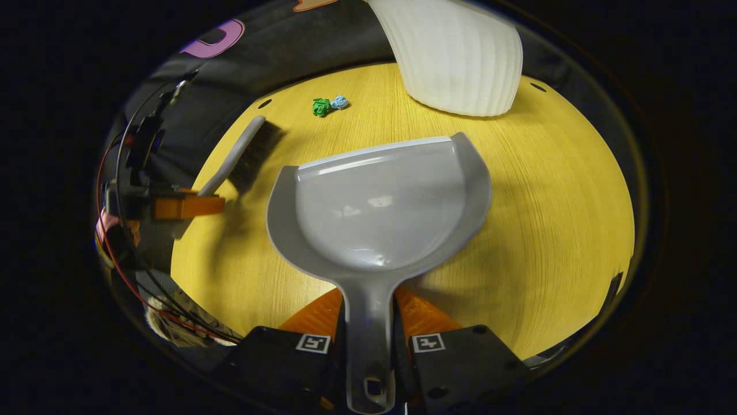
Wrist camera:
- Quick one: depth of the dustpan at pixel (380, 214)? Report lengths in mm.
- 171 millimeters
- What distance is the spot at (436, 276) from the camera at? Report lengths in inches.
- 5.4 inches
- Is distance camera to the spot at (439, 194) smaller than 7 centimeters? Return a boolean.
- False
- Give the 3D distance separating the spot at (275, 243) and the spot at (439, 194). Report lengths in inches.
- 6.1 inches
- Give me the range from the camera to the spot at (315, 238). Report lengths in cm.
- 17.4 centimeters
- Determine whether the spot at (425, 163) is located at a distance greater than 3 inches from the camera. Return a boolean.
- True
